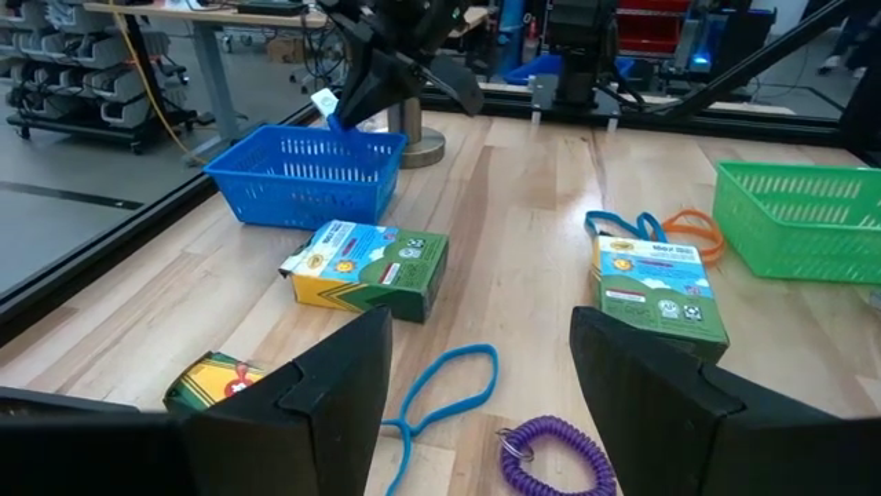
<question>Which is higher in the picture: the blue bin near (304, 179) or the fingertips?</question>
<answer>The blue bin near (304, 179) is higher in the picture.</answer>
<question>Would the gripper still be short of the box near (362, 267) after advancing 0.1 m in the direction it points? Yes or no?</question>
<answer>Yes.</answer>
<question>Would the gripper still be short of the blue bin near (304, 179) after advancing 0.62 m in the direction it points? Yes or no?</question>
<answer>No.</answer>
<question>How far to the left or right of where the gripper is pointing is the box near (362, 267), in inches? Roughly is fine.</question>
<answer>3 in to the left, approximately.</answer>
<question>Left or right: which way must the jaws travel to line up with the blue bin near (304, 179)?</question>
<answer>Left.</answer>
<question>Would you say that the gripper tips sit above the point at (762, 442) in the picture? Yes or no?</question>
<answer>Yes.</answer>
